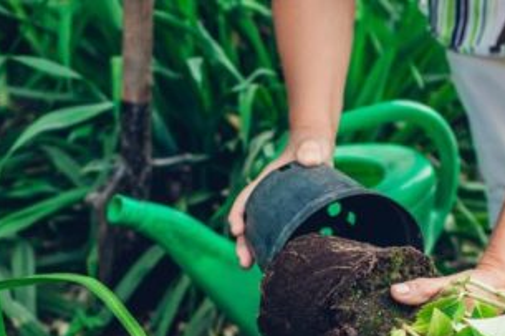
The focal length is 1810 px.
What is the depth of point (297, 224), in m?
1.934
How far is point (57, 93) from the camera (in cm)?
264.8
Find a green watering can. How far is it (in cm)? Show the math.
Position in the image: (350, 159)
Opposite edges: (191, 275), (456, 143)
Apparent span = √((456 − 191)² + (275 − 143)²) = 296 px
Physical span ≈ 37.9 cm
Depth = focal length × physical span / apparent span = 1810 × 37.9 / 296 = 231.8 cm
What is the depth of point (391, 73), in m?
2.742
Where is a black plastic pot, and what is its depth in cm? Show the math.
Position in the image: (322, 212)
Opposite edges: (245, 207), (416, 220)
Apparent span = √((416 − 245)² + (220 − 207)²) = 171 px
Physical span ≈ 18.9 cm
Depth = focal length × physical span / apparent span = 1810 × 18.9 / 171 = 200.1 cm
